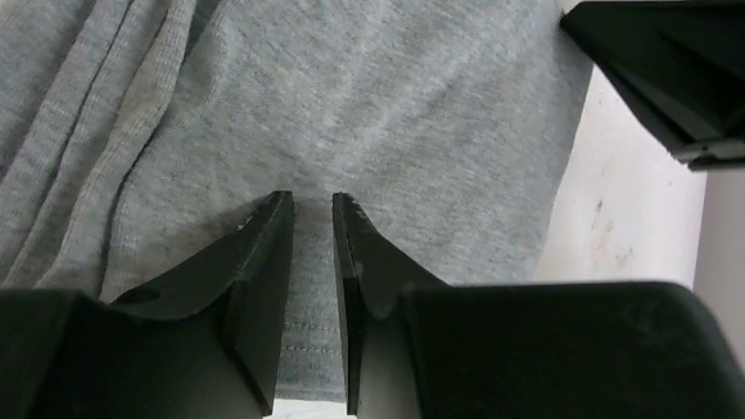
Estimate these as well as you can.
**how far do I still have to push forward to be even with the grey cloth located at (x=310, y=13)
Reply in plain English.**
Depth-wise, along the approach, the grey cloth lies in front of the fingers by 46 mm.

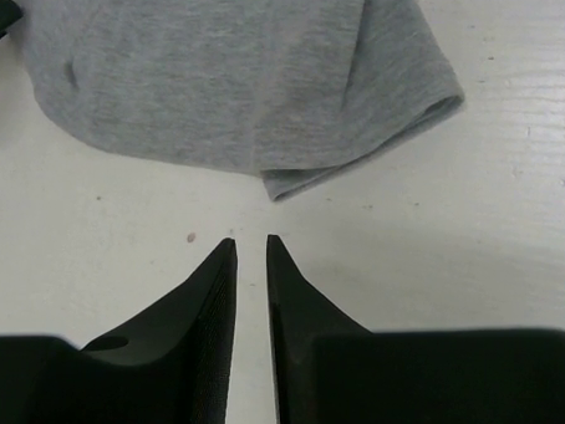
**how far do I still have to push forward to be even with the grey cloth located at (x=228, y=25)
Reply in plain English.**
Depth-wise, along the approach, the grey cloth lies in front of the fingers by 137 mm.

